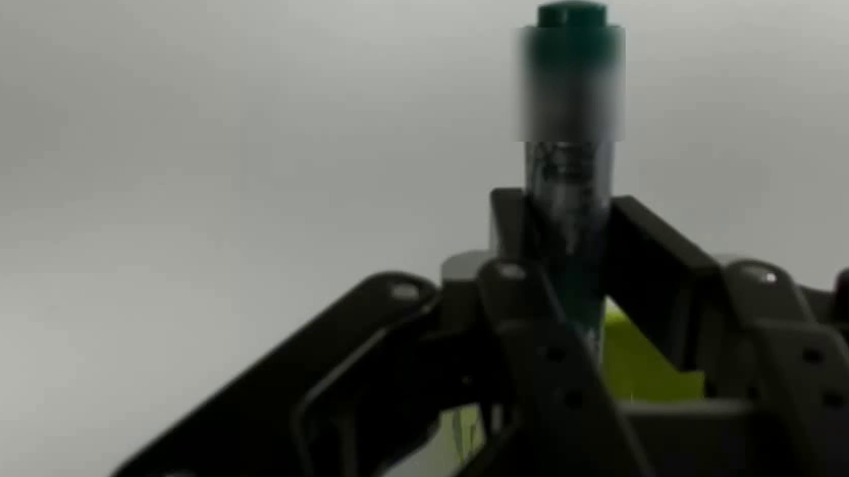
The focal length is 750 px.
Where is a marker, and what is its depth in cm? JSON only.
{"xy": [573, 42], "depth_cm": 14.4}
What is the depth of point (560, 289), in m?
0.155
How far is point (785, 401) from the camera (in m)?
0.089
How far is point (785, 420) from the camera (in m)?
0.085
